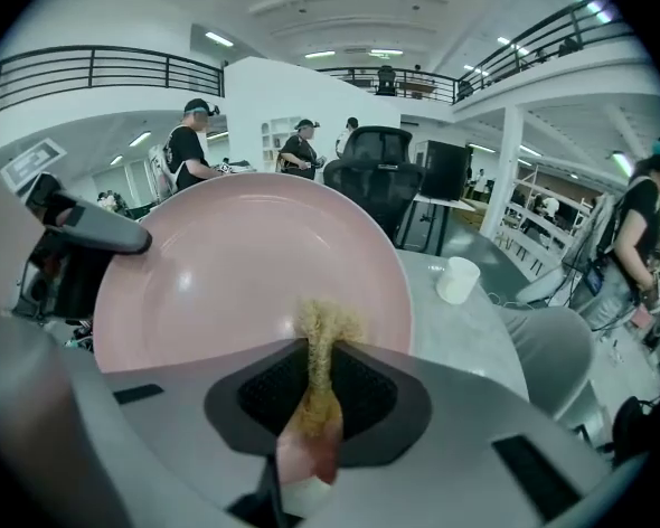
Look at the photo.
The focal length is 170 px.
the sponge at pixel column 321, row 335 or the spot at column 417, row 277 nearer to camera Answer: The sponge at pixel column 321, row 335.
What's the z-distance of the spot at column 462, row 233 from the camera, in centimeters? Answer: 258.8 centimeters.
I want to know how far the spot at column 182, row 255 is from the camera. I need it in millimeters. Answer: 138 millimeters.
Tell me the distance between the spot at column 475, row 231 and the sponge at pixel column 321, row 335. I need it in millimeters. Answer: 3933 millimeters.
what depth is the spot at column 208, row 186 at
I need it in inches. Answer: 5.5 inches.
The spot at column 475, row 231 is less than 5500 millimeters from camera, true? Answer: Yes.
